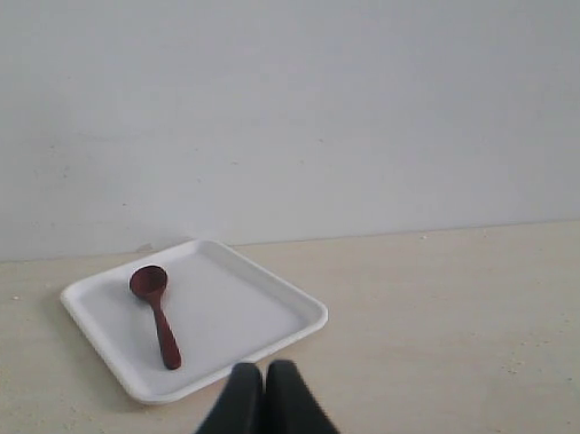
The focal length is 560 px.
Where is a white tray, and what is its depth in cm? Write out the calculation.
Pixel: (232, 312)
Edge pixels: (99, 354), (268, 271)
Span in the image = √((268 − 99)² + (354 − 271)²) = 188 px
Physical span ≈ 19.4 cm
Depth = focal length × physical span ÷ span in the image = 560 × 19.4 ÷ 188 = 57.8 cm
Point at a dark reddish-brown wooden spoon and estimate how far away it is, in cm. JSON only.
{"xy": [148, 283], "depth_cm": 60.6}
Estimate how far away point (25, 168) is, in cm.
67.0
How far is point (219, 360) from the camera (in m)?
0.49
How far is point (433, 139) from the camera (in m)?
0.64
